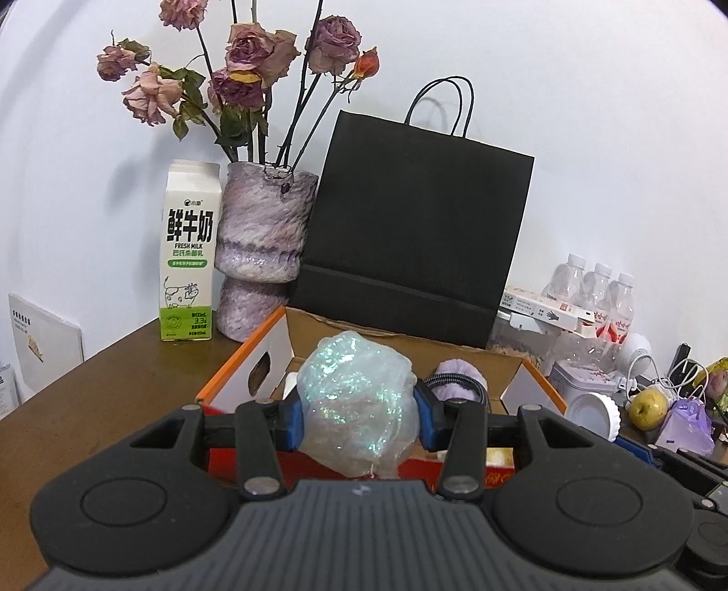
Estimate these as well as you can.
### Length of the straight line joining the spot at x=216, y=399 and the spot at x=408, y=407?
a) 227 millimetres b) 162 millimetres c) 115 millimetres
b)

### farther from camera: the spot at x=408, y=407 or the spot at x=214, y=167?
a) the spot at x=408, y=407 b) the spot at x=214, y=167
b)

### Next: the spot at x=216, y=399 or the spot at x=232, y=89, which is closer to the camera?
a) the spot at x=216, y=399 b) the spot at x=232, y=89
a)

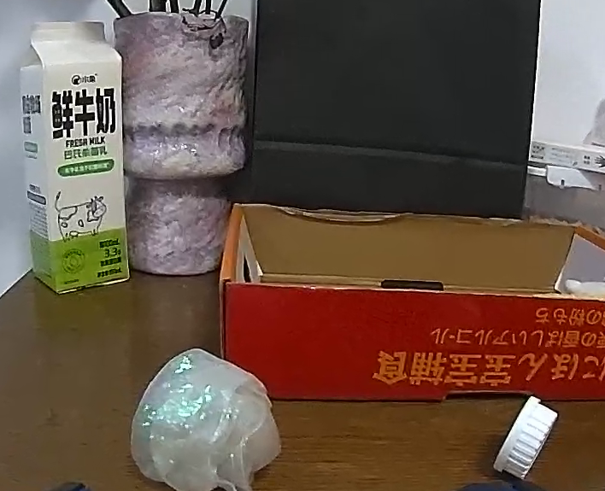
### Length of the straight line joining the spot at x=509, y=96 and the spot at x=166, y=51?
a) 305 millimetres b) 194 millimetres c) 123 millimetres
a)

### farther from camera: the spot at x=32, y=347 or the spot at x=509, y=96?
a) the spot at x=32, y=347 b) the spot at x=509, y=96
b)

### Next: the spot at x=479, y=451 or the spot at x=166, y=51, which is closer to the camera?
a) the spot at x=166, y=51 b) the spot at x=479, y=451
b)

